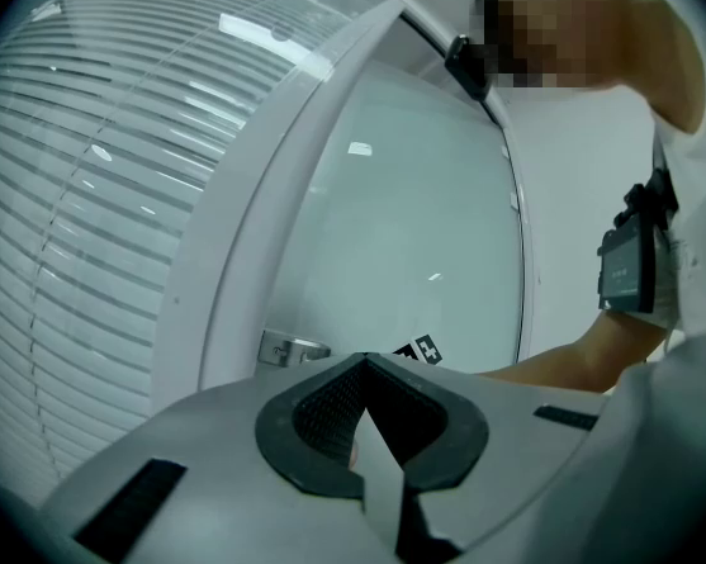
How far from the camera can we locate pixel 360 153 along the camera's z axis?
18.86 inches

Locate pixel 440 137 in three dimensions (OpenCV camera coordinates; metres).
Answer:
(0.340, -0.555, 0.579)

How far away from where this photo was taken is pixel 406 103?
0.544 m

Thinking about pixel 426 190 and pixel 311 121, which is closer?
pixel 311 121

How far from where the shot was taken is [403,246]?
0.497 meters

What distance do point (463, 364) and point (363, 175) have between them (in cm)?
63.7

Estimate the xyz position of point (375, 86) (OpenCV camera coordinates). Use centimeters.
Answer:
(8.4, -73.8, 51.2)

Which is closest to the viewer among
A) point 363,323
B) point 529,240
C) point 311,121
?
point 311,121

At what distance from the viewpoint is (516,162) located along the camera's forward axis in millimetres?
694

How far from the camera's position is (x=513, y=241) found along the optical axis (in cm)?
65.3

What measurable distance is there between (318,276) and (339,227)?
0.430ft

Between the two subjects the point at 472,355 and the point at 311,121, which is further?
the point at 472,355

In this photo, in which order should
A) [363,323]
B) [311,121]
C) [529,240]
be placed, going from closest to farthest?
[311,121] → [363,323] → [529,240]

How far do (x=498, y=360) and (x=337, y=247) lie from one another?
0.697 metres

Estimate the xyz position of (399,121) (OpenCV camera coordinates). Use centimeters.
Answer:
(16.4, -56.3, 52.6)

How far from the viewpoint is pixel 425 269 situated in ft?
1.683

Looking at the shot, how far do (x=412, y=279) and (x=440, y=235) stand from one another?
0.579 ft

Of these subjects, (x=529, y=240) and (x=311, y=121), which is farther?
(x=529, y=240)

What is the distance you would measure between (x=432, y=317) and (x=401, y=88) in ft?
2.921

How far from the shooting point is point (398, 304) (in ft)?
1.575

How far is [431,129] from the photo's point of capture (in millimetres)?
569

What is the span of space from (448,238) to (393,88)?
0.651 m

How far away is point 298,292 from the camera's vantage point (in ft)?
1.374
